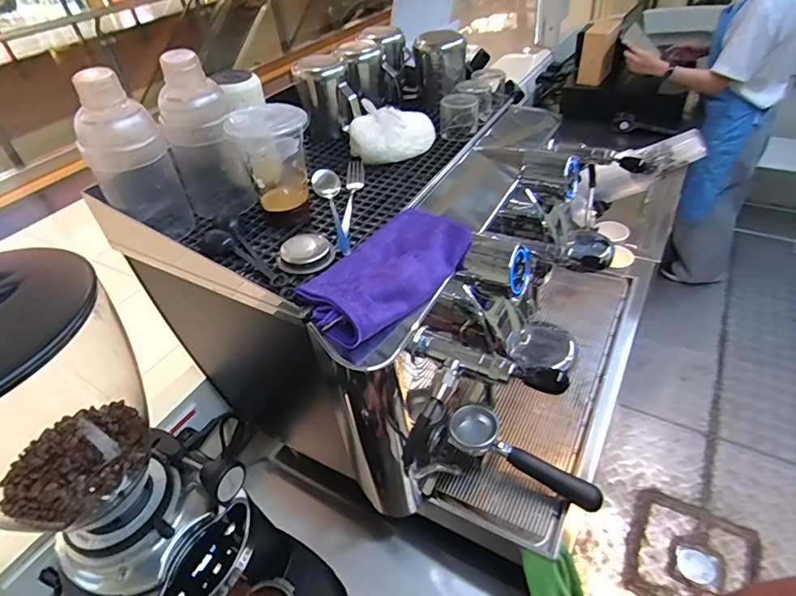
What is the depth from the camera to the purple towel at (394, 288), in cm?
52.7
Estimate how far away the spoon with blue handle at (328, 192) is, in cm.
62.1
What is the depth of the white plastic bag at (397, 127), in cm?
74.2
